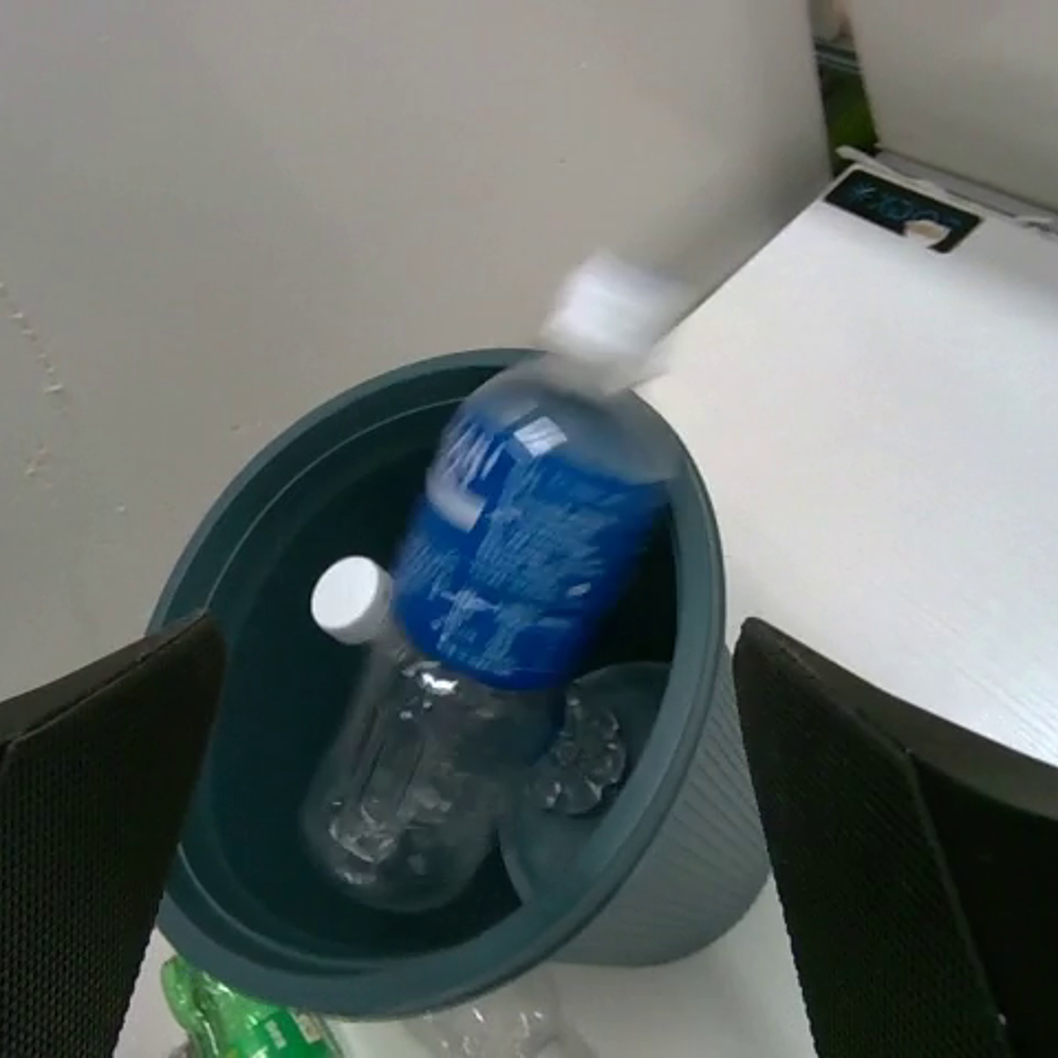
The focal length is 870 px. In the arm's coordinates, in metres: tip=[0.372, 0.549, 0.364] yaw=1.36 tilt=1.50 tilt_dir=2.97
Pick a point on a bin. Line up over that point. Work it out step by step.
Bin: pixel (686, 662)
Spot straight below the gripper: (656, 795)
Error right in the picture ≈ 0.012 m
Error up in the picture ≈ 0.034 m
Picture right, in the arm's axes = (cos(yaw), sin(yaw)) = (cos(1.36), sin(1.36)) = (0.209, 0.978)
Picture up, in the arm's axes = (-sin(yaw), cos(yaw)) = (-0.978, 0.209)
Move = error right × picture right + error up × picture up = 0.012 × (0.209, 0.978) + 0.034 × (-0.978, 0.209) = (-0.031, 0.019) m
New position = tip + move = (0.372, 0.549) + (-0.031, 0.019) = (0.341, 0.568) m
Length of the move = √((-0.031)² + 0.019²) = 0.036 m
Lined up before the move (within 0.02 m)? 0.036 ≥ 0.02, so no
